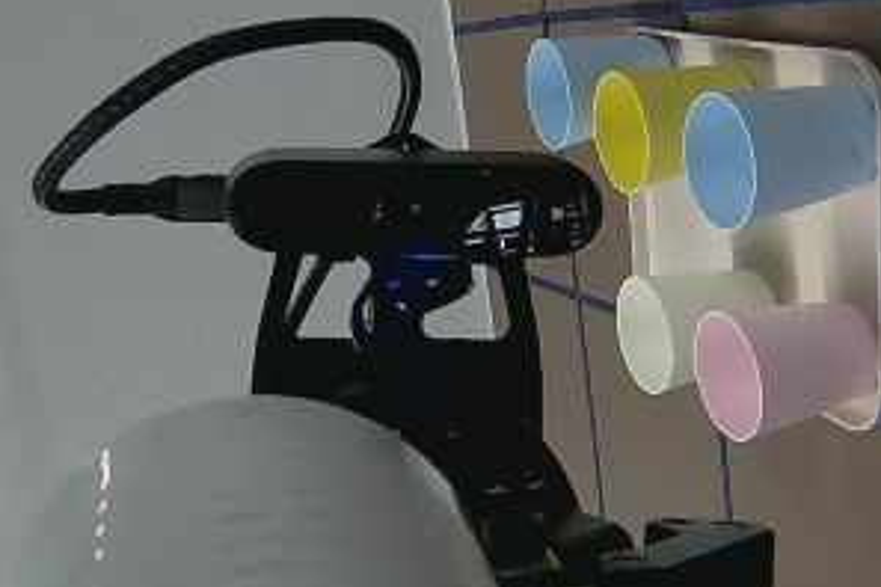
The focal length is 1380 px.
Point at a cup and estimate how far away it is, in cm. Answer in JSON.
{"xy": [763, 149], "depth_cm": 71.2}
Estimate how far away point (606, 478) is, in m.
1.219
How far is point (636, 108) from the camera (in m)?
0.859
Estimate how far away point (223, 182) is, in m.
0.321
